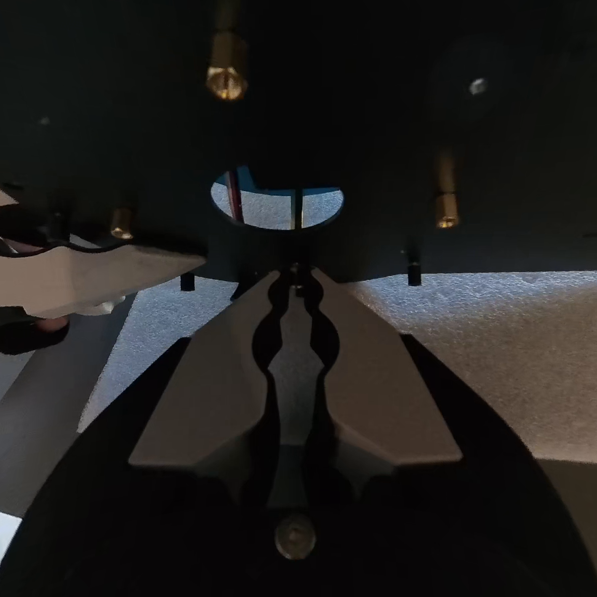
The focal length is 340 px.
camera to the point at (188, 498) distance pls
Approximately 59 mm.
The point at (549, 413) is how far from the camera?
Close to 125 mm.
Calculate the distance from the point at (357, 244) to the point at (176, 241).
approx 69 mm
